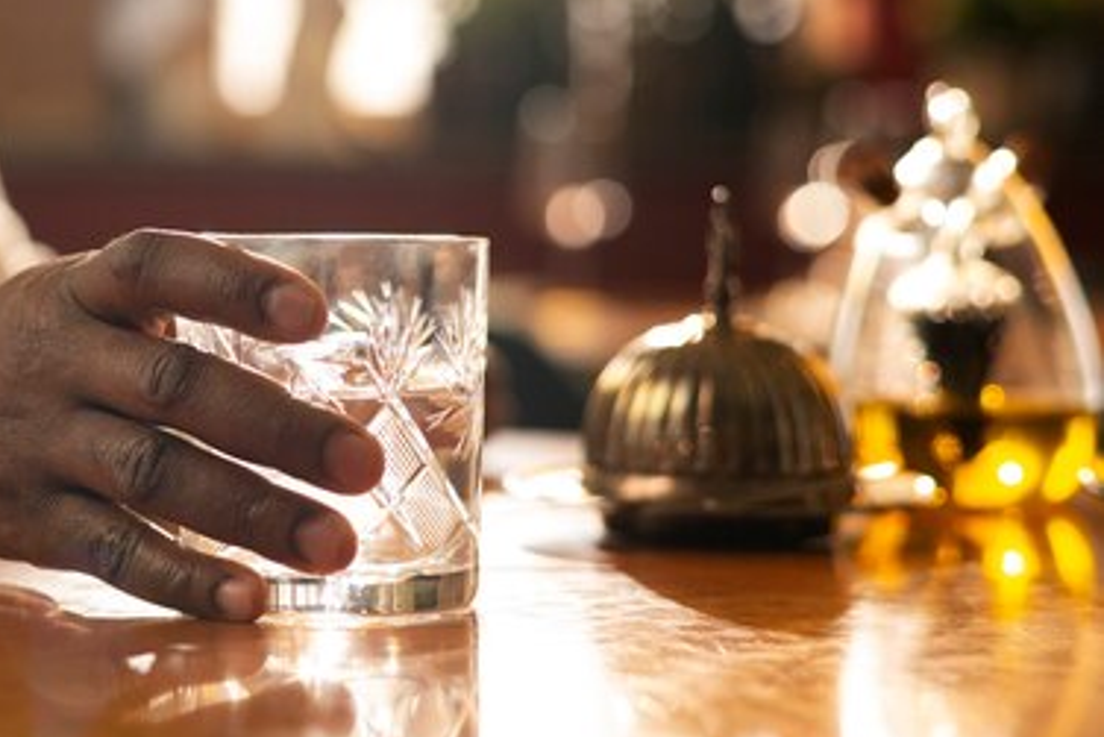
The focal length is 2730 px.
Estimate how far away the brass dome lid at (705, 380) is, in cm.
107.8
